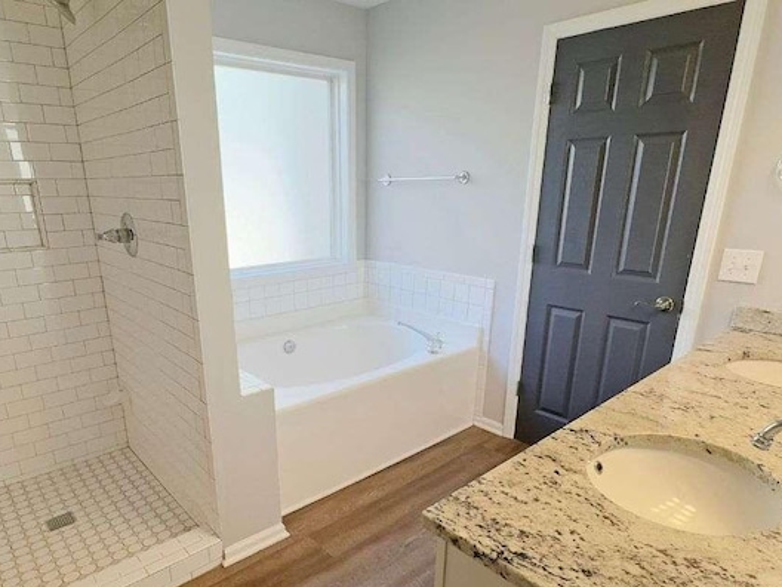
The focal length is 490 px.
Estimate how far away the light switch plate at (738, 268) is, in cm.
193.8
